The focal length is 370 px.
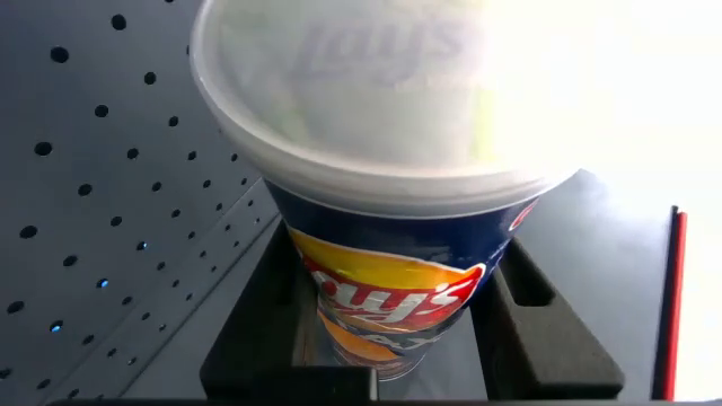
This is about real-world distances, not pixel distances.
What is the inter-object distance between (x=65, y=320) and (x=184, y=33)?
159 millimetres

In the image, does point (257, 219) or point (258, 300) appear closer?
point (258, 300)

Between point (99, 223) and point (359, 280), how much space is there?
175 millimetres

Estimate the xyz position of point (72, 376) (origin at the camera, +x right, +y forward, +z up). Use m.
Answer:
(-0.159, 0.203, -0.093)

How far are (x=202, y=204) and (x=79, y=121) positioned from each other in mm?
92

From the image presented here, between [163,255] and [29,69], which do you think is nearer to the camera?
[29,69]

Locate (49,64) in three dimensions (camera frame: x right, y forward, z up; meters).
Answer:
(-0.121, 0.143, 0.056)

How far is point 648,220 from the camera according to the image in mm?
308

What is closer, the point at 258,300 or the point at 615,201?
the point at 258,300

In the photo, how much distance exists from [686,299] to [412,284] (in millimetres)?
312

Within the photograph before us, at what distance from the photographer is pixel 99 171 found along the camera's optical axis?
0.17 metres

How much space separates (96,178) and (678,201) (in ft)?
1.40

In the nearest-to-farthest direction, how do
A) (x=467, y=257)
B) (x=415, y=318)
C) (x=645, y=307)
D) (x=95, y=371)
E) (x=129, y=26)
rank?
(x=467, y=257) < (x=415, y=318) < (x=129, y=26) < (x=95, y=371) < (x=645, y=307)

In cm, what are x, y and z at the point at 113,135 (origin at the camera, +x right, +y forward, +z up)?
(-11.8, 17.5, 3.4)

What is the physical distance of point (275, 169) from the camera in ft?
0.16

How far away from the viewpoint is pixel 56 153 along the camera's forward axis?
15.6 centimetres

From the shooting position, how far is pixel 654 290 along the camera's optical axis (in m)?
0.27

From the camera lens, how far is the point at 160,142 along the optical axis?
199mm

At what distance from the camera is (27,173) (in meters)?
0.15

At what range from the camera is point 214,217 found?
0.26m

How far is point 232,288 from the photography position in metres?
0.28

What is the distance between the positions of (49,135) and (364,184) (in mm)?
168

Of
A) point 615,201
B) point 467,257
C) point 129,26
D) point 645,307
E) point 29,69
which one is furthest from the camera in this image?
point 615,201
